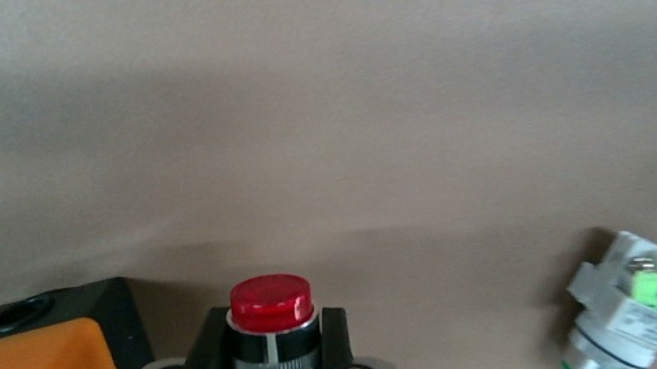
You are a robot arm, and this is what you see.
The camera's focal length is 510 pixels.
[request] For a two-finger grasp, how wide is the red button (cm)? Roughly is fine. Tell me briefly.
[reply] roughly 2 cm
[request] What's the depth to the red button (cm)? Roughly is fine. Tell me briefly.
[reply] Depth: 14 cm.
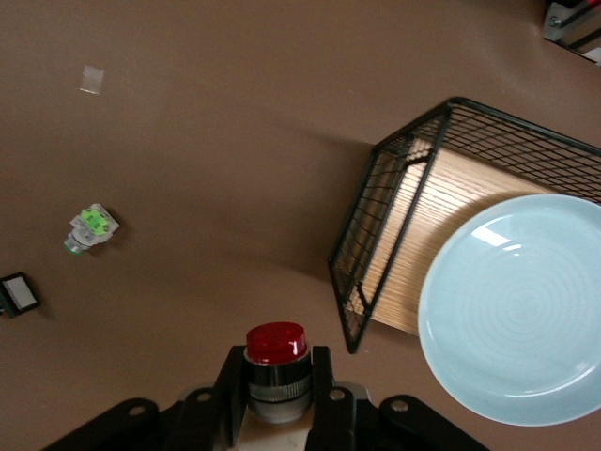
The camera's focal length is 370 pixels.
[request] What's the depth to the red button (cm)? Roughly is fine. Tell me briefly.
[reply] Depth: 14 cm.
